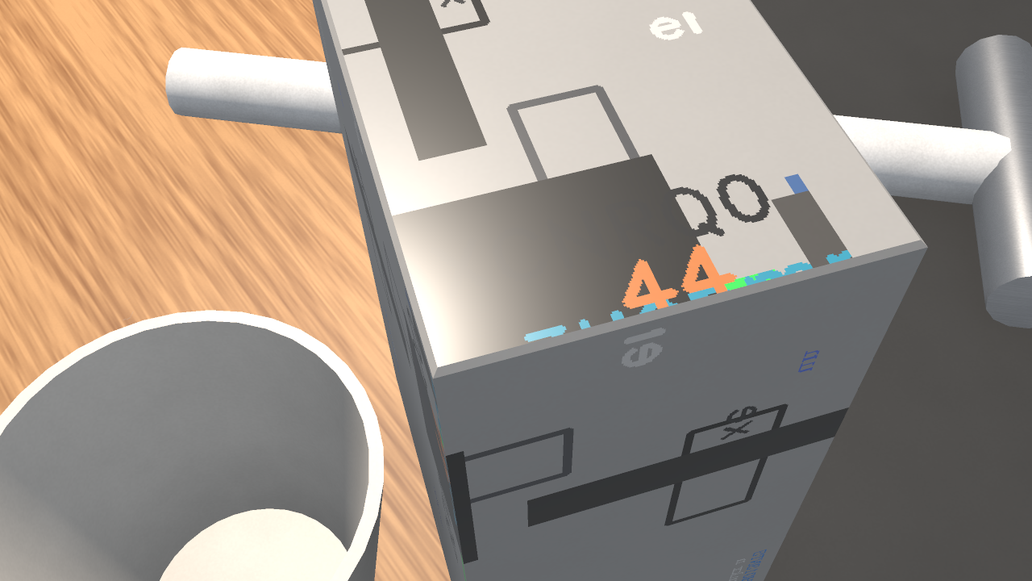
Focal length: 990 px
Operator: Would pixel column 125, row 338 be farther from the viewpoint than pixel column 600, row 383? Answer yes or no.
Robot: yes
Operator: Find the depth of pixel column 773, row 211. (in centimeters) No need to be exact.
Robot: 12 cm
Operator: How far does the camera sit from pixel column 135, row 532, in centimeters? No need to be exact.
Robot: 25 cm
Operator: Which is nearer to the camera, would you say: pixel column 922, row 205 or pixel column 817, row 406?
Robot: pixel column 817, row 406
